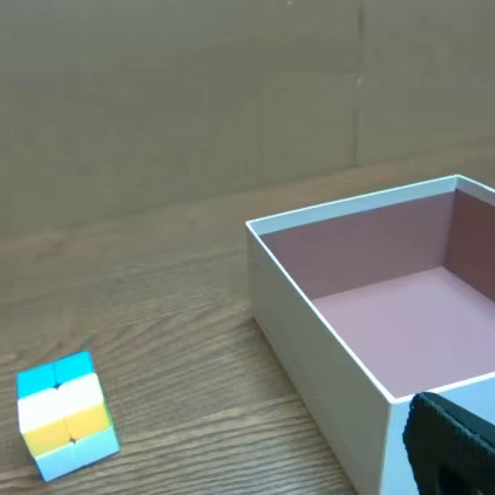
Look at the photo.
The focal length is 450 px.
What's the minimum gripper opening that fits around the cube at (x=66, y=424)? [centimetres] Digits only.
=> 4.9
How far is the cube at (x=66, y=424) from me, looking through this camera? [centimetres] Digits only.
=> 25.9
